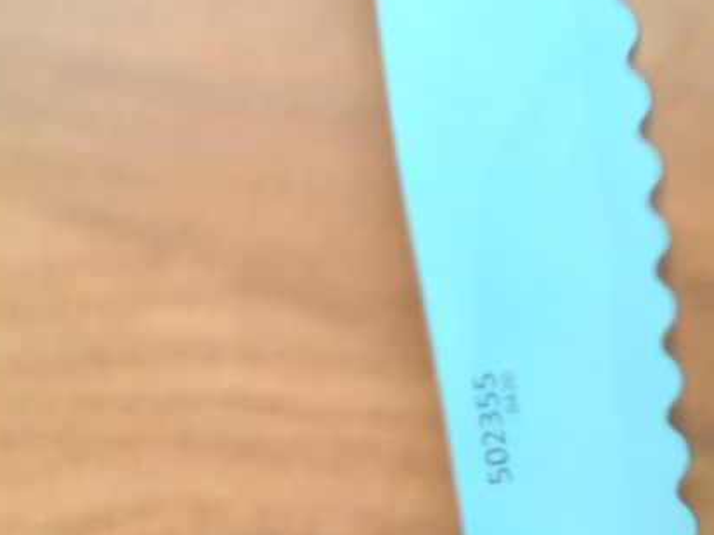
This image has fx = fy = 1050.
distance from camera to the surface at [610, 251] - 150 mm.
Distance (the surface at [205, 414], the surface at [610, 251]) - 63 mm.
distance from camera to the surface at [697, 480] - 151 mm.
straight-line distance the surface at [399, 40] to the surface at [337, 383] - 50 mm.
